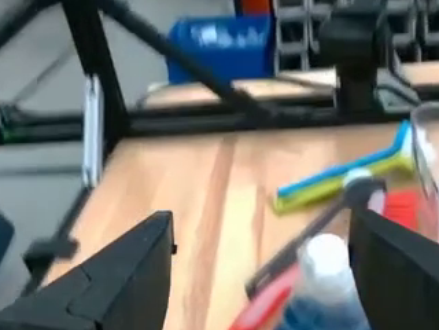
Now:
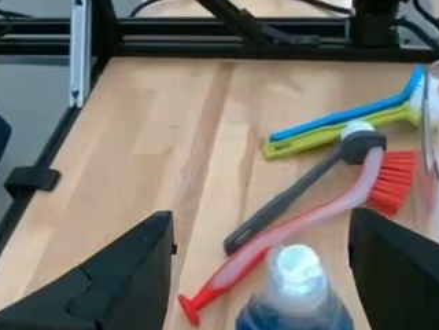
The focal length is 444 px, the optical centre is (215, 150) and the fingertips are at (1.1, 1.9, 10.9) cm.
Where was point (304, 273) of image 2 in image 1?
[333, 256]
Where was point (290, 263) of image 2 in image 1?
[318, 250]
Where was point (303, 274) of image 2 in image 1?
[333, 257]
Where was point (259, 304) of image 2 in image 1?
[295, 302]
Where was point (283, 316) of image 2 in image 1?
[319, 306]
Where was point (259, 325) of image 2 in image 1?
[296, 325]
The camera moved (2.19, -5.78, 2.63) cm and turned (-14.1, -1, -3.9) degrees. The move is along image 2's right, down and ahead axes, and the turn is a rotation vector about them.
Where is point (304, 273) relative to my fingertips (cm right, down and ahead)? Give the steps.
In image 1: (333, 256)
Lens distortion: small
Without the rotation = (333, 256) rotated by (14.1, 1, 3.9) degrees = (334, 153)
Disparity in y = 153 - 273 = -120 px
Pixels from centre = 153 - 150 = 3 px
Depth = (focal length * move down - pixels from centre * move ahead) / disparity = (444 * (-5.78) - 3 * 2.63) / (-120) = (-2566.32 - 7.89) / (-120) = -2574.21 / (-120) = 21.5 cm
Right of the camera = (x - centre x) * depth / focal length = (304 - 215) * 21.5 / 444 = 4.3 cm
Down from the camera = (y - centre y) * depth / focal length = (273 - 150) * 21.5 / 444 = 6.0 cm
Offset = (right, down, depth) - fingertips = (4.3, 6.0, 21.5) - (1.1, 1.9, 10.9) = (3.2, 4.1, 10.6) cm
Would the fingertips close on that exact spot? no
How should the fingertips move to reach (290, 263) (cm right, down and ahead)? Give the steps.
In image 1: (318, 250)
Lens distortion: small
Without the rotation = (318, 250) rotated by (14.1, 1, 3.9) degrees = (320, 146)
Disparity in y = 146 - 263 = -117 px
Pixels from centre = 146 - 150 = -4 px
Depth = (focal length * move down - pixels from centre * move ahead) / disparity = (444 * (-5.78) - (-4) * 2.63) / (-117) = (-2566.32 - (-10.52)) / (-117) = -2555.8 / (-117) = 21.8 cm
Right of the camera = (x - centre x) * depth / focal length = (290 - 215) * 21.8 / 444 = 3.7 cm
Down from the camera = (y - centre y) * depth / focal length = (263 - 150) * 21.8 / 444 = 5.5 cm
Offset = (right, down, depth) - fingertips = (3.7, 5.5, 21.8) - (1.1, 1.9, 10.9) = (2.6, 3.6, 10.9) cm
Would the fingertips close on that exact spot? no
